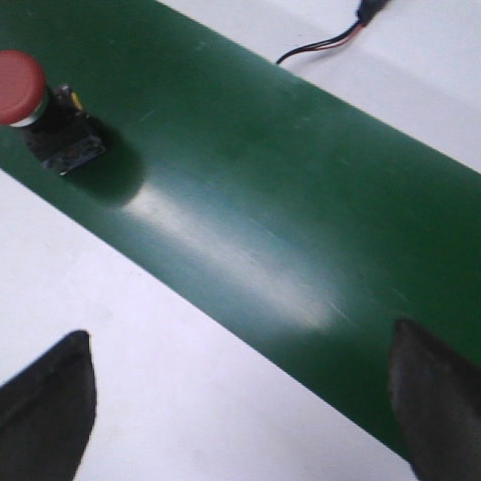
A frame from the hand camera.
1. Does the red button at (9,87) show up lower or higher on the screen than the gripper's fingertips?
higher
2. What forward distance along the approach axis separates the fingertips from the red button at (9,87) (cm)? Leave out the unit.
11.5
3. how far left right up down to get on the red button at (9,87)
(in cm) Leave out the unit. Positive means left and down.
[+9.9, -5.3]
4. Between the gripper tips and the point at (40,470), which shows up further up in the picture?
the gripper tips
